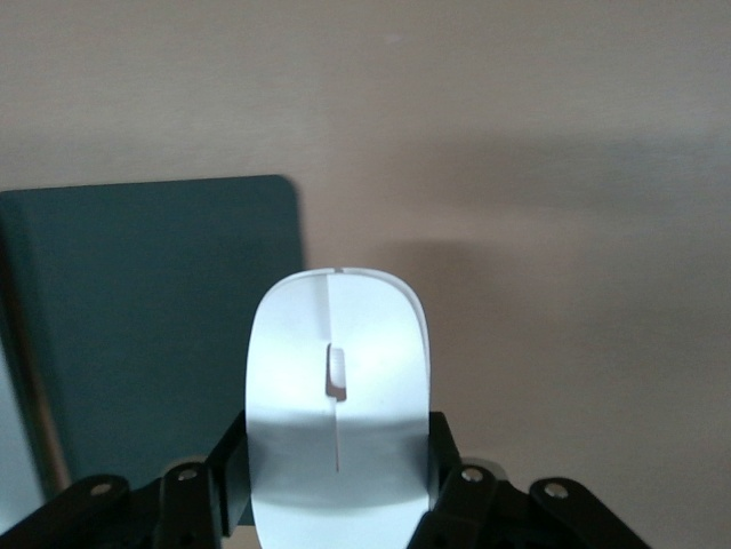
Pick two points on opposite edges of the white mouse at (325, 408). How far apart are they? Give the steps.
Real size ≈ 5.7 cm
Edge pixels: (246, 408), (427, 408)
Apparent size = 427 - 246 = 181 px
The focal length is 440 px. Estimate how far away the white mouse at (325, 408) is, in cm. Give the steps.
Distance = focal length × real size / apparent size = 440 × 5.7 / 181 = 13.9 cm
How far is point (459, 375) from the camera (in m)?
0.23
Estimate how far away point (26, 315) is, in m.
0.24
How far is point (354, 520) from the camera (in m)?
0.14
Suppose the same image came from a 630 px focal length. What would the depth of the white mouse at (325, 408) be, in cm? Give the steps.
Distance = focal length × real size / apparent size = 630 × 5.7 / 181 = 19.8 cm
